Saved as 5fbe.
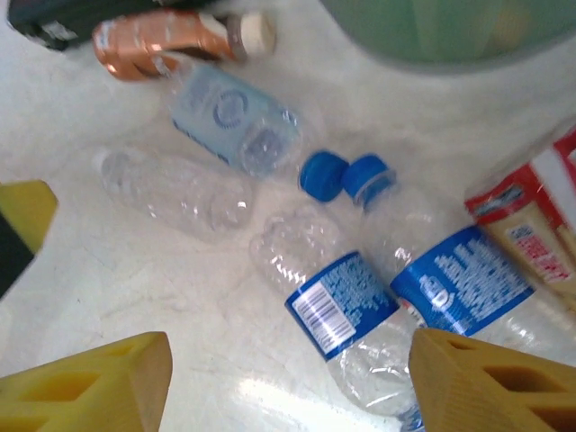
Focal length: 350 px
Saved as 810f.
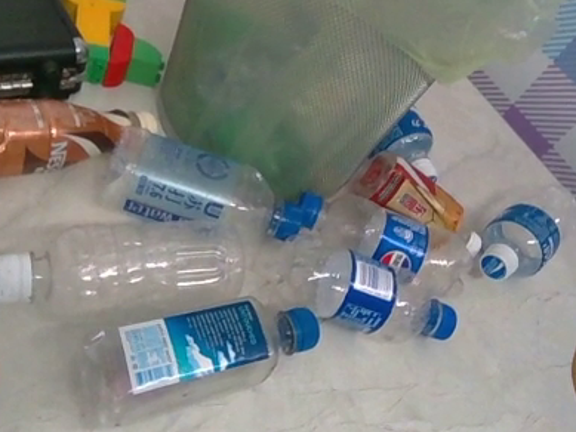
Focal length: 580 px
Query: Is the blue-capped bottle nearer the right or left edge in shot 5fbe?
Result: right
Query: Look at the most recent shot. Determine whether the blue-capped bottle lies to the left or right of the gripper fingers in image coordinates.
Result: left
